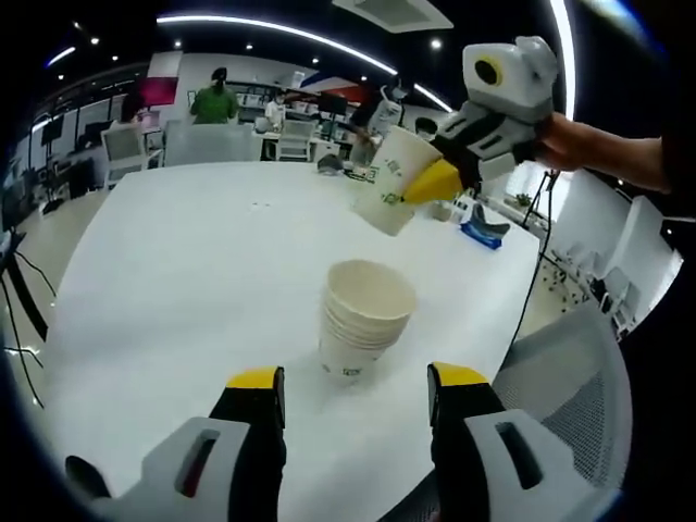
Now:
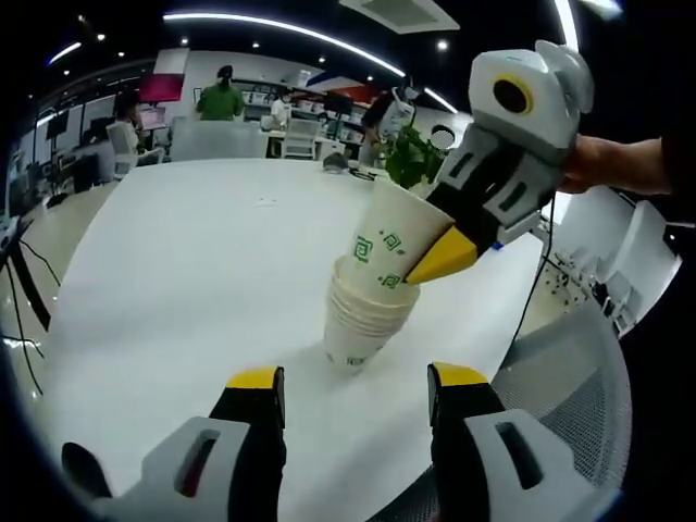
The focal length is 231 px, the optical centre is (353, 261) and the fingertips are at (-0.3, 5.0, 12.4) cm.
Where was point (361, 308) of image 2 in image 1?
[355, 322]
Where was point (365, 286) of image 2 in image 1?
[361, 297]
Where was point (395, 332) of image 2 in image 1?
[391, 344]
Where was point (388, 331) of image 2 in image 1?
[384, 343]
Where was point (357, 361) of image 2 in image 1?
[353, 372]
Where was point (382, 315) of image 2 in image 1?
[377, 329]
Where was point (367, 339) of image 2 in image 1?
[362, 352]
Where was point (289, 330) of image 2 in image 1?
[284, 337]
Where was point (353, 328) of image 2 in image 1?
[348, 342]
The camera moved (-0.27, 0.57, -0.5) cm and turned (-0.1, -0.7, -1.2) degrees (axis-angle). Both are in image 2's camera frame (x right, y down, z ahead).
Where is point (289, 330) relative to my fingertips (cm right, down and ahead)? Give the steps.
Same point in image 1: (284, 337)
Lens distortion: small
Corrected for the turn = (284, 337) rotated by (0.1, 0.7, 1.2) degrees = (286, 335)
Disparity in y = 335 - 330 = 5 px, too small to triangulate
Estimated depth ≈ 25.5 cm
Right of the camera ≈ -7.5 cm
Down from the camera ≈ 8.1 cm
From the fingertips = (right, down, depth) - fingertips = (-7.5, 8.1, 25.5) - (-0.3, 5.0, 12.4) = (-7.2, 3.1, 13.1) cm
Between the fingers? no
